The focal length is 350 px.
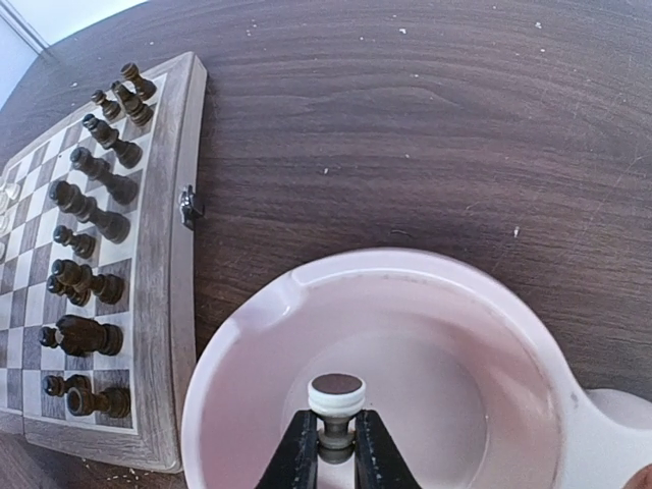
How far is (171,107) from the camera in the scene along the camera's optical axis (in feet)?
0.691

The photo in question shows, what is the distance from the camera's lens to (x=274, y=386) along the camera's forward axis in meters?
0.136

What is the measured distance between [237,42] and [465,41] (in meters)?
0.190

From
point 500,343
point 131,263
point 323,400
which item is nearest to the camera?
point 323,400

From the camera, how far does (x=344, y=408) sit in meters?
0.079

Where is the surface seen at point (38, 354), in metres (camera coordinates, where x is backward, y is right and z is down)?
(-0.164, -0.194, 0.074)

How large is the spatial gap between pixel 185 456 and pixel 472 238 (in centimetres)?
15.6

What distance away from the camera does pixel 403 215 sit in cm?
17.1

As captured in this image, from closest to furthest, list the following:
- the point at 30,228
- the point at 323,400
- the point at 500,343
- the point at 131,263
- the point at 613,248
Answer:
1. the point at 323,400
2. the point at 500,343
3. the point at 613,248
4. the point at 131,263
5. the point at 30,228

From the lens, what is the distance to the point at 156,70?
0.237 m

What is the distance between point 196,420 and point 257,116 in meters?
0.187

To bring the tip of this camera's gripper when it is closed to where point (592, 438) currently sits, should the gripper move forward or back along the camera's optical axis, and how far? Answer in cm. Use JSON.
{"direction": "back", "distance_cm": 1.8}

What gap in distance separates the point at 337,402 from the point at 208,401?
0.188 feet

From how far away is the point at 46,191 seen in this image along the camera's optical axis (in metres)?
0.221

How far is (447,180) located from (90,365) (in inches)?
8.69

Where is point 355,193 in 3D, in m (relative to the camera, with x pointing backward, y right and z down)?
(-0.182, 0.013, -0.026)

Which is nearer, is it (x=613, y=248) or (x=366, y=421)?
(x=366, y=421)

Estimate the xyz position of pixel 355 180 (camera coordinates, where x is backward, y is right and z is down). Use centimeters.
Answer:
(-18.4, 1.3, -3.3)

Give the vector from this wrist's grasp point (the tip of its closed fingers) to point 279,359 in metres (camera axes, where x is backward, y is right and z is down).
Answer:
(-0.042, -0.022, -0.007)

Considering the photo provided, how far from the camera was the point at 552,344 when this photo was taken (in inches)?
3.49

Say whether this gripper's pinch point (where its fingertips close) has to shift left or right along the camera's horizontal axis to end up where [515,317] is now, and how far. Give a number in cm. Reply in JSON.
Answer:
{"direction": "right", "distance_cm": 5.6}

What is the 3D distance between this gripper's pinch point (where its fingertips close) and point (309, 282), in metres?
0.048

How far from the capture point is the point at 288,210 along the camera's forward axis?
187mm

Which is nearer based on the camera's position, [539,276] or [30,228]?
[539,276]

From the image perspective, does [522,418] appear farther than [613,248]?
No

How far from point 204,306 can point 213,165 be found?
0.300 feet

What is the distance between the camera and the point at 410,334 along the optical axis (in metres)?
0.144
